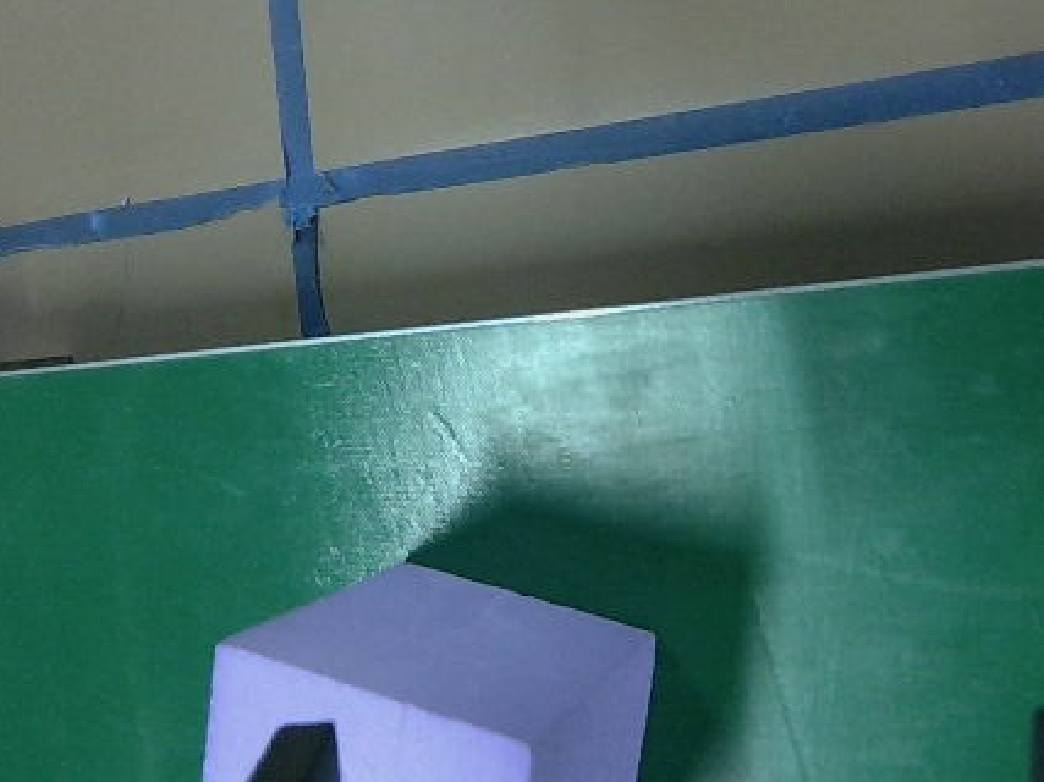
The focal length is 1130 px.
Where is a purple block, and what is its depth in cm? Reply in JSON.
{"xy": [433, 722], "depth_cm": 17.8}
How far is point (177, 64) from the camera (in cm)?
33.9
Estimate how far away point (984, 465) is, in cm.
19.8
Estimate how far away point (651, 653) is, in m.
0.220
